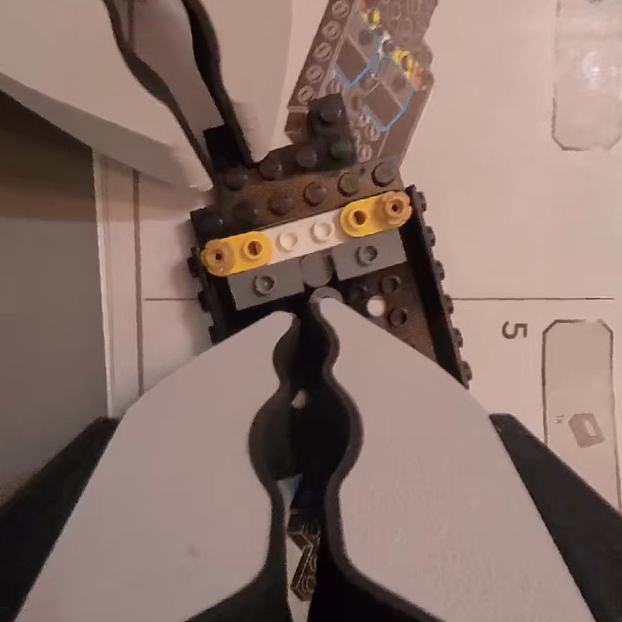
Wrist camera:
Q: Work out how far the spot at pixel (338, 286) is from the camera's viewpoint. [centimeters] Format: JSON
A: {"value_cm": 14.8}
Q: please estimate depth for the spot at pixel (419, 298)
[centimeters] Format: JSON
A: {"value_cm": 14.9}
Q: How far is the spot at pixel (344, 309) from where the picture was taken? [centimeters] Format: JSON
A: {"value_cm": 12.3}
